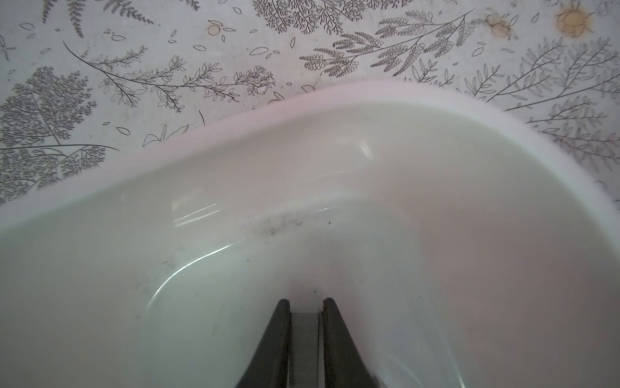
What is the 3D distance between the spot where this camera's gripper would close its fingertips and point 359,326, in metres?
0.026

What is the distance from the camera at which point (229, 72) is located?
12.8 centimetres

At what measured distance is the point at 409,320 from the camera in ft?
0.318

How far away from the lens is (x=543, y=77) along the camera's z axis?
12.5cm

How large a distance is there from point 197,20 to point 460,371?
22.1 cm

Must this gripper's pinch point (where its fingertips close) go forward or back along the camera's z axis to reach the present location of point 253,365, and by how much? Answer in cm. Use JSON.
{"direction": "back", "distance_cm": 3.3}

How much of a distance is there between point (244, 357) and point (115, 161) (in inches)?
4.51

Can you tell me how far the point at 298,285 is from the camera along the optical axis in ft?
0.331

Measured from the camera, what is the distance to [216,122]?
121 millimetres

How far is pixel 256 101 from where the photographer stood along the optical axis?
0.406 feet

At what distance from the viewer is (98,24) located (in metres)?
0.136

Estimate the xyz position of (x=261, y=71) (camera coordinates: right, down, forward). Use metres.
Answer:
(-0.026, -0.064, 0.128)

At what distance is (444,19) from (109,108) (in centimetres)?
20.5

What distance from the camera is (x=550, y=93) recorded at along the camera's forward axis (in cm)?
12.3

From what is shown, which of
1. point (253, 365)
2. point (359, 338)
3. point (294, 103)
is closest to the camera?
point (253, 365)

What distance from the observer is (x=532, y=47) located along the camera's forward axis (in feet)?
0.424

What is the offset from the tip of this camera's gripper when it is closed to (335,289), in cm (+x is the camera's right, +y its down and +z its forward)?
(1.5, -0.7, 0.6)

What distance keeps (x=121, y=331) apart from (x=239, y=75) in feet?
0.435

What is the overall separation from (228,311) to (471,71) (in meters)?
0.177

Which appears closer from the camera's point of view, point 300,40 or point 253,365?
point 253,365

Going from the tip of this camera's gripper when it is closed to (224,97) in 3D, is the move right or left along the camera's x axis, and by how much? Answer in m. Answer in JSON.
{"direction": "left", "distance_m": 0.046}

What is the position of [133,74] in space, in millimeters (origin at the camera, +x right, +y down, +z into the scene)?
(-102, -63, 128)

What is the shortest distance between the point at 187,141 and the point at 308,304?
10.1cm

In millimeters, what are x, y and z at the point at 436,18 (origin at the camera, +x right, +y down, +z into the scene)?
(80, -98, 134)

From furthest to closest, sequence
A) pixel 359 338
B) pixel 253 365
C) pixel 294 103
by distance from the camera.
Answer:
pixel 294 103 → pixel 359 338 → pixel 253 365

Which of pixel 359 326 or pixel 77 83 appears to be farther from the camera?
pixel 77 83

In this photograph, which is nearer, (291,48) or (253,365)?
(253,365)
